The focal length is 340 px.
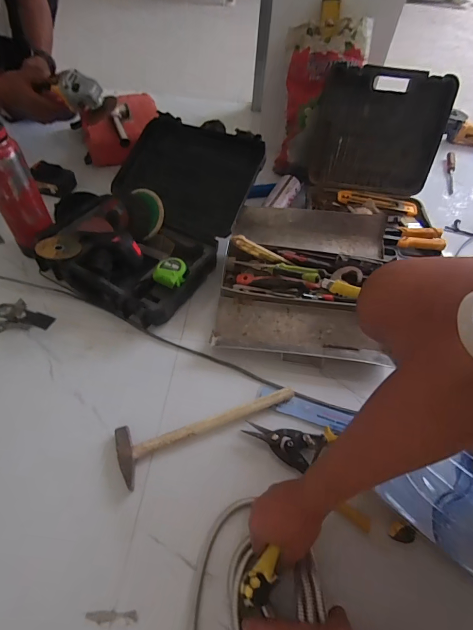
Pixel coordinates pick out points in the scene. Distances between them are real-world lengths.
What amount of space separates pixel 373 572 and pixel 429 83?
3.437ft

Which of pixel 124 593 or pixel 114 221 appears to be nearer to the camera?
pixel 124 593

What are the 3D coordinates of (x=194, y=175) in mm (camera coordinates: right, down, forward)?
(-108, -362, 898)

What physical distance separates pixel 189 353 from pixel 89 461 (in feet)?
0.844

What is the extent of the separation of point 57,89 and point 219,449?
90.4 cm

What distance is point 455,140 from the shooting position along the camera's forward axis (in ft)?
4.198

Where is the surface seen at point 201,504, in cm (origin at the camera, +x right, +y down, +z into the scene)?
(-5.5, 29.3, 52.4)

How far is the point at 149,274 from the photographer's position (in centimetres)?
75.1

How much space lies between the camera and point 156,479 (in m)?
0.533

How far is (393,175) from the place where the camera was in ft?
3.236

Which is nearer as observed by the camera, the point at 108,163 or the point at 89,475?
the point at 89,475

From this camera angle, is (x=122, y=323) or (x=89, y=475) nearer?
(x=89, y=475)

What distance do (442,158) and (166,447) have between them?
1.350 meters

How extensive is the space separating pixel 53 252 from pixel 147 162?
349 mm

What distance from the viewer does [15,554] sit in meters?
0.450

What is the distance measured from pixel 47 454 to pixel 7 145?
1.901ft

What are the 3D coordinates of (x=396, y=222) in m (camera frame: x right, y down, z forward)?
(0.426, -0.247, 0.930)

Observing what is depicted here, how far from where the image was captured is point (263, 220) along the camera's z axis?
0.855 m

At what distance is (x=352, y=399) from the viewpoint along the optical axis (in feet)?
2.133

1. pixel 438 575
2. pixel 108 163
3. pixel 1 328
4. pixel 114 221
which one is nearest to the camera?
pixel 438 575

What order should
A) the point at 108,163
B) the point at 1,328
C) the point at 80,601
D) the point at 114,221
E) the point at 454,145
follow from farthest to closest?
the point at 454,145
the point at 108,163
the point at 114,221
the point at 1,328
the point at 80,601

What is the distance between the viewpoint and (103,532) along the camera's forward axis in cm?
48.4

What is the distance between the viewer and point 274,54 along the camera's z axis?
1.177 metres
